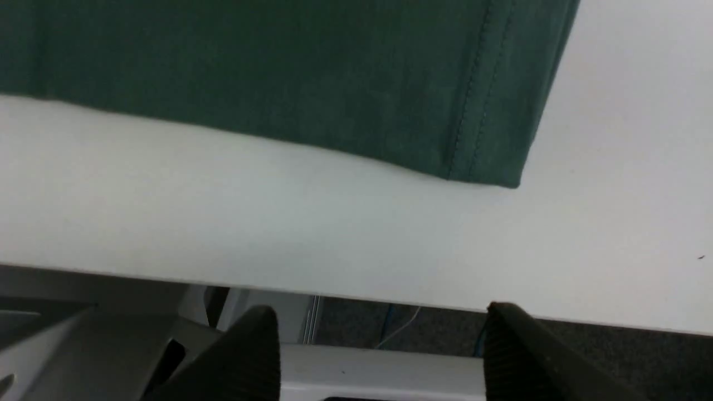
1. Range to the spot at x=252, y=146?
6.4 inches
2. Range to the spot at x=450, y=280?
7.4 inches
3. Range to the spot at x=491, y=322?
4.4 inches
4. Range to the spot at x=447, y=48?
6.1 inches
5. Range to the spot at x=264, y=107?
6.2 inches
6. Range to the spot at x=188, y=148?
6.4 inches
